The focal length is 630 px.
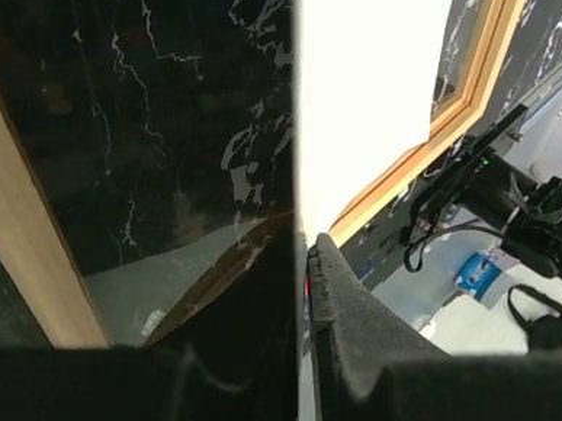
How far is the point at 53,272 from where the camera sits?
0.726 ft

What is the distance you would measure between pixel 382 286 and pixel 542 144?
15.18 inches

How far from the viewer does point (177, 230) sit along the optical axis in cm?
28.6

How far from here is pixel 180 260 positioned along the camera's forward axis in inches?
11.97

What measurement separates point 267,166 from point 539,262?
35.8cm

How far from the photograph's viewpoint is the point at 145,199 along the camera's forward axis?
25.2cm

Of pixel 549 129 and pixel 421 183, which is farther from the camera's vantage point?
pixel 549 129

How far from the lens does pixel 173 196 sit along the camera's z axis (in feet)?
0.87

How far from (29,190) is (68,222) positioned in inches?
1.67

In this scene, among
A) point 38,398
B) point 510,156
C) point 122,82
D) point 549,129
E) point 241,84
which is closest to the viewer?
point 38,398

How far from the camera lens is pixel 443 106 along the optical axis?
1.446 feet

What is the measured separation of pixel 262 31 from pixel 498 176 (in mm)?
429

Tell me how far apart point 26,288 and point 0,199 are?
0.154 feet

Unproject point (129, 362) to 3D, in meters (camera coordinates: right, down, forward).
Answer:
(-0.008, 0.008, 0.035)

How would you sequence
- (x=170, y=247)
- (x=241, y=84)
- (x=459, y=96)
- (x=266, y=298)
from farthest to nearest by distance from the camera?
(x=459, y=96) → (x=170, y=247) → (x=241, y=84) → (x=266, y=298)

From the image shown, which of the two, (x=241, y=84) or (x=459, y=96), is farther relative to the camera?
(x=459, y=96)

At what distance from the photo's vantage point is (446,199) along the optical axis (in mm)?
617

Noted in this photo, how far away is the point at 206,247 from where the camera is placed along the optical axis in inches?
12.38

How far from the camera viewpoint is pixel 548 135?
2.815 feet

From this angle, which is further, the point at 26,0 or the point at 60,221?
the point at 60,221

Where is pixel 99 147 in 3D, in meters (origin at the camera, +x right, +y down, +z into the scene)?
(-0.061, -0.022, 0.215)

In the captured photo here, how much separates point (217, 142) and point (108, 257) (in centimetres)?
6.4

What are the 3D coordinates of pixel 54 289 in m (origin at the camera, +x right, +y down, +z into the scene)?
(-0.079, 0.027, 0.228)
